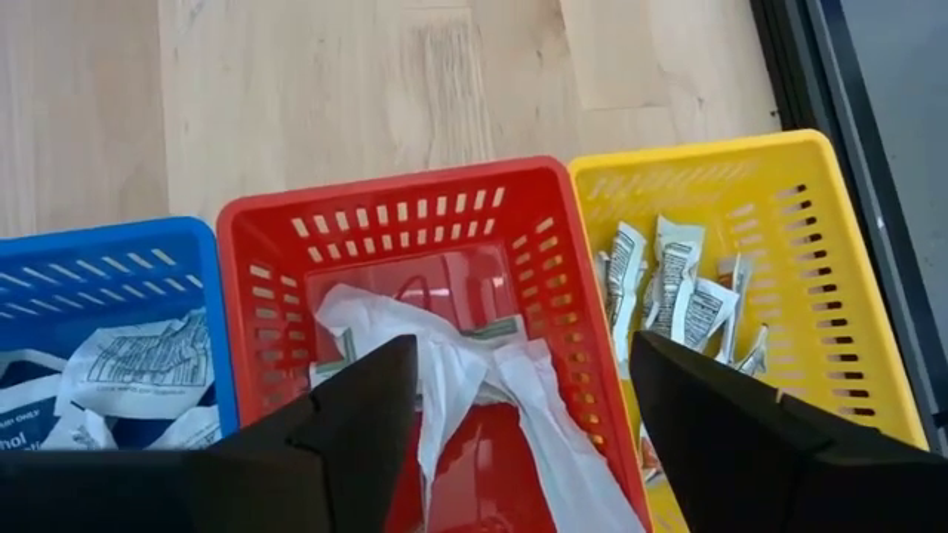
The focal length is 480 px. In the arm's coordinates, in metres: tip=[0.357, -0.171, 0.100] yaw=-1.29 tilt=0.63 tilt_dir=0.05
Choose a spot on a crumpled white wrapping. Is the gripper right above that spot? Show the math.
Crumpled white wrapping: pixel (446, 372)
Where the gripper would land: (469, 368)
Error right in the image ≈ -0.010 m
Error up in the image ≈ -0.001 m
Image right, in the arm's axes = (cos(yaw), sin(yaw)) = (cos(-1.29), sin(-1.29)) = (0.277, -0.961)
Image up, in the arm's axes = (-sin(yaw), cos(yaw)) = (0.961, 0.277)
Move = error right * image right + error up * image up = -0.010 * (0.277, -0.961) + (-0.001) * (0.961, 0.277) = (-0.004, 0.009) m
Target = tip + move = (0.357, -0.171) + (-0.004, 0.009) = (0.353, -0.162) m
Length of the move = sqrt((-0.004)^2 + 0.009^2) = 0.010 m
Lined up (within 0.02 m)? 0.010 < 0.02, so yes
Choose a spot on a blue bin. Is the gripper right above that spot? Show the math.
Blue bin: pixel (89, 267)
Where the gripper would land: (469, 368)
Error right in the image ≈ -0.124 m
Error up in the image ≈ 0.028 m
Image right, in the arm's axes = (cos(yaw), sin(yaw)) = (cos(-1.29), sin(-1.29)) = (0.277, -0.961)
Image up, in the arm's axes = (-sin(yaw), cos(yaw)) = (0.961, 0.277)
Move = error right * image right + error up * image up = -0.124 * (0.277, -0.961) + 0.028 * (0.961, 0.277) = (-0.007, 0.127) m
Target = tip + move = (0.357, -0.171) + (-0.007, 0.127) = (0.350, -0.044) m
Length of the move = sqrt((-0.007)^2 + 0.127^2) = 0.127 m
Lined up (within 0.02 m)? 0.127 >= 0.02, so no
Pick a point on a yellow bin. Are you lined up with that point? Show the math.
Yellow bin: pixel (741, 194)
Where the gripper would land: (469, 368)
Error right in the image ≈ 0.121 m
Error up in the image ≈ 0.077 m
Image right, in the arm's axes = (cos(yaw), sin(yaw)) = (cos(-1.29), sin(-1.29)) = (0.277, -0.961)
Image up, in the arm's axes = (-sin(yaw), cos(yaw)) = (0.961, 0.277)
Move = error right * image right + error up * image up = 0.121 * (0.277, -0.961) + 0.077 * (0.961, 0.277) = (0.108, -0.095) m
Target = tip + move = (0.357, -0.171) + (0.108, -0.095) = (0.465, -0.266) m
Length of the move = sqrt(0.108^2 + (-0.095)^2) = 0.144 m
Lined up (within 0.02 m)? 0.144 >= 0.02, so no
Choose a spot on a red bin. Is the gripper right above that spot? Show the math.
Red bin: pixel (393, 222)
Where the gripper would land: (469, 368)
Error right in the image ≈ -0.031 m
Error up in the image ≈ 0.052 m
Image right, in the arm's axes = (cos(yaw), sin(yaw)) = (cos(-1.29), sin(-1.29)) = (0.277, -0.961)
Image up, in the arm's axes = (-sin(yaw), cos(yaw)) = (0.961, 0.277)
Move = error right * image right + error up * image up = -0.031 * (0.277, -0.961) + 0.052 * (0.961, 0.277) = (0.041, 0.044) m
Target = tip + move = (0.357, -0.171) + (0.041, 0.044) = (0.398, -0.127) m
Length of the move = sqrt(0.041^2 + 0.044^2) = 0.060 m
Lined up (within 0.02 m)? 0.060 >= 0.02, so no
